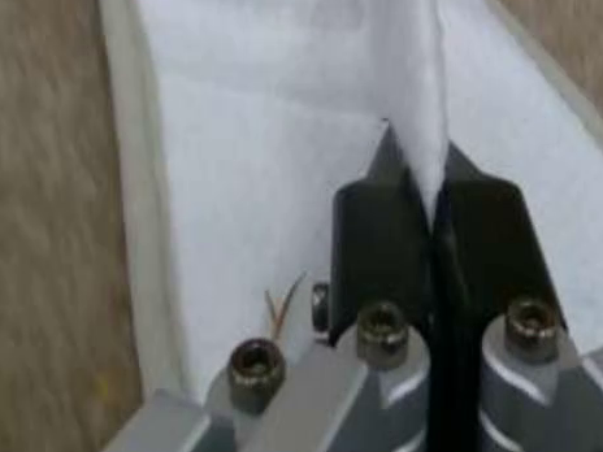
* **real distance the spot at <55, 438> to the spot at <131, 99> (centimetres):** 6.2
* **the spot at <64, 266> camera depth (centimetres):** 13.2
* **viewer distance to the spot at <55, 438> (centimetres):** 11.6
